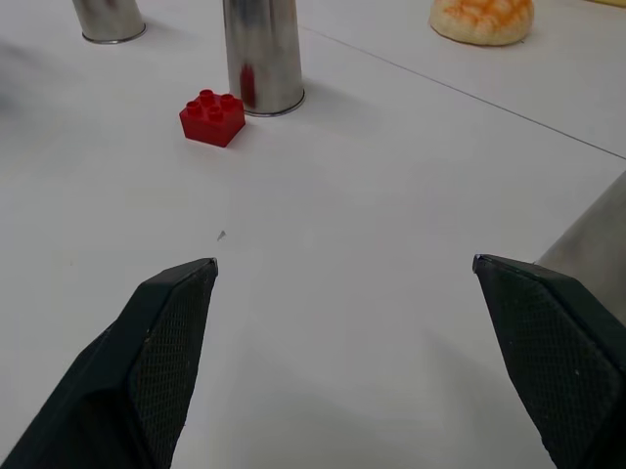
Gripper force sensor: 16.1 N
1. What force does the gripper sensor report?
The gripper sensor reports a force of 16.1 N.
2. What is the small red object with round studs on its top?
It is a toy building brick.
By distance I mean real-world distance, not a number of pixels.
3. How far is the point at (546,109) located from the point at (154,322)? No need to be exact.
They're about 32 cm apart.
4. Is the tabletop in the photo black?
No, the tabletop is white.
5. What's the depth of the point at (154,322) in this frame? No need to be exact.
The depth is 7 cm.
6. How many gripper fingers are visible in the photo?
There are two gripper fingers visible.
